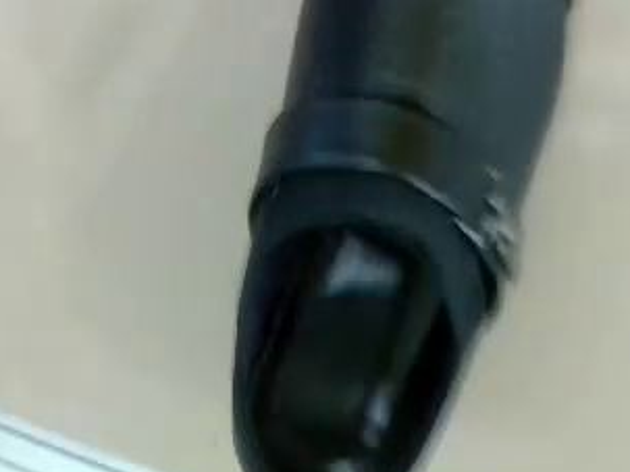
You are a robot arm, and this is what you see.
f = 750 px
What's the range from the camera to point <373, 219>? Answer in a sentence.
In camera coordinates, point <373, 219> has a depth of 7.4 inches.
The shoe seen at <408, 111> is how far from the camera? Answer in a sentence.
The shoe seen at <408, 111> appears at a camera distance of 7.7 inches.
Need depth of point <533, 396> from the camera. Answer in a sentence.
The camera sees point <533, 396> at a depth of 11.7 inches.
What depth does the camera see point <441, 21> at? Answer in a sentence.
Point <441, 21> sits 8.1 inches from the camera.
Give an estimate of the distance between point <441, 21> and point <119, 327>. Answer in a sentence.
Taking depth into account, point <441, 21> and point <119, 327> are 7.4 inches apart.
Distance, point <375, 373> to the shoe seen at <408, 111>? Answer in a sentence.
In the real scene, point <375, 373> and the shoe seen at <408, 111> are separated by 2.8 inches, point to point.
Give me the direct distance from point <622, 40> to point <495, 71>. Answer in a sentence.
The estimated distance from point <495, 71> to point <622, 40> is 3.2 inches.
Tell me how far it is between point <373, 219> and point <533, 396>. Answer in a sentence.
Taking depth into account, point <373, 219> and point <533, 396> are 5.8 inches apart.
